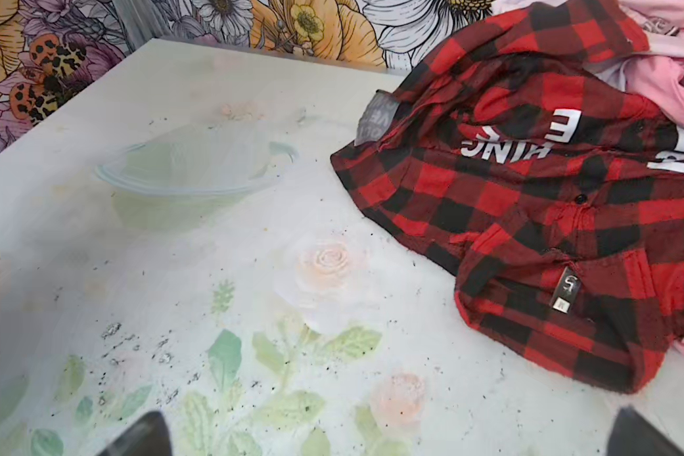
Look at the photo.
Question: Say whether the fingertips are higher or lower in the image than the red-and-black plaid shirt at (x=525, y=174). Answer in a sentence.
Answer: The fingertips are lower in the image.

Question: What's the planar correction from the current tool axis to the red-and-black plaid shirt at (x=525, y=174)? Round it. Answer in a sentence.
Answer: To center the red-and-black plaid shirt at (x=525, y=174) on the tool axis, the gripper moves 6 in right and 5 in down.

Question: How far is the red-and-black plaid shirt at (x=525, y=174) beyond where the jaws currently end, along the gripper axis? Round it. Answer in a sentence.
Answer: Depth-wise, along the approach, the red-and-black plaid shirt at (x=525, y=174) lies in front of the fingers by 14 in.

